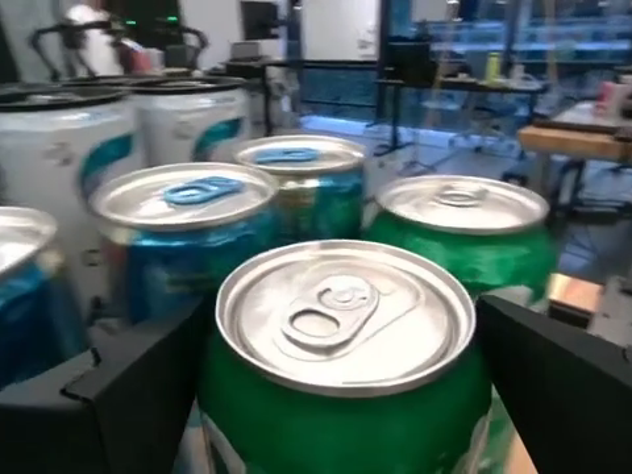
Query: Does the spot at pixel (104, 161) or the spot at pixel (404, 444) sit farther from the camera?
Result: The spot at pixel (104, 161)
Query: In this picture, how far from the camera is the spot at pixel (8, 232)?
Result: 9.9 cm
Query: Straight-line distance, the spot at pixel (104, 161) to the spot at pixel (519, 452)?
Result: 22.1 cm
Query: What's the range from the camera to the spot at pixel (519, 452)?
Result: 20.2 cm
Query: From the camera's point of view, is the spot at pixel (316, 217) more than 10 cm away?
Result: Yes
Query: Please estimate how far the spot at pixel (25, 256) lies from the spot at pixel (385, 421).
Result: 8.1 cm
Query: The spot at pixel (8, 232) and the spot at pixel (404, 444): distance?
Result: 10.1 cm
